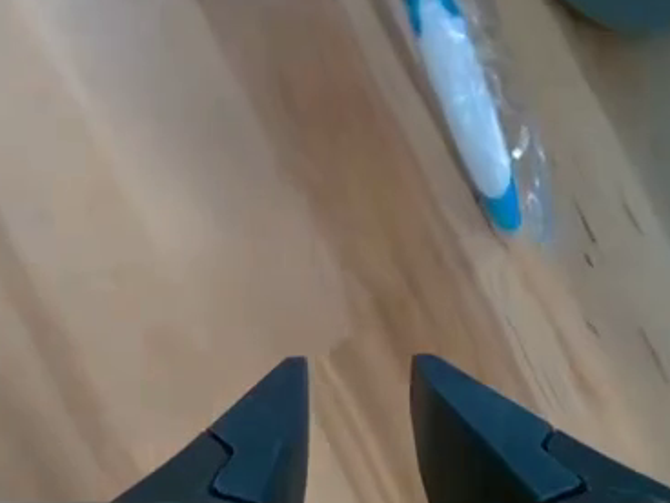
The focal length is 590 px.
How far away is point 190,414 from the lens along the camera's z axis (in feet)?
0.53

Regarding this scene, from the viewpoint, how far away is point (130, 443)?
160 mm

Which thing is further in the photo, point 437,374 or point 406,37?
point 406,37

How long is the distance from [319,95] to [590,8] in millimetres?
77

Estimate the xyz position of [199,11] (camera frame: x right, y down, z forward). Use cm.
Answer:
(-3.8, -6.7, 16.7)

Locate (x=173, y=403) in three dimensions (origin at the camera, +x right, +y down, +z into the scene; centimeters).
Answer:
(-4.5, 4.2, 16.2)

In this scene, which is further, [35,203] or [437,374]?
[35,203]

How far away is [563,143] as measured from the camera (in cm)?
17.4

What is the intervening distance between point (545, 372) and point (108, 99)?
0.14 metres

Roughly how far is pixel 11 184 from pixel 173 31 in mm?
62

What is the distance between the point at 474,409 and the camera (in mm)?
81

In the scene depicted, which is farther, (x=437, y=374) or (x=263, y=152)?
(x=263, y=152)

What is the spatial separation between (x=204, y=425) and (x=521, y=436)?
4.34 inches

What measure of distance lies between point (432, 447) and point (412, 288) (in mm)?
81

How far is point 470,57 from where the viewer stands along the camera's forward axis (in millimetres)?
165

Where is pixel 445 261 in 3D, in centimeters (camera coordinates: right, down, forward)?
(3.1, 0.3, 17.0)

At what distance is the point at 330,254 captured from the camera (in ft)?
0.55

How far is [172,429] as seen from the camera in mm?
161

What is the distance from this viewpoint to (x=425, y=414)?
0.09 metres

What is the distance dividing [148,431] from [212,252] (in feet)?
0.17

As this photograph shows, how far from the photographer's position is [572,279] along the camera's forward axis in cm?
17.2
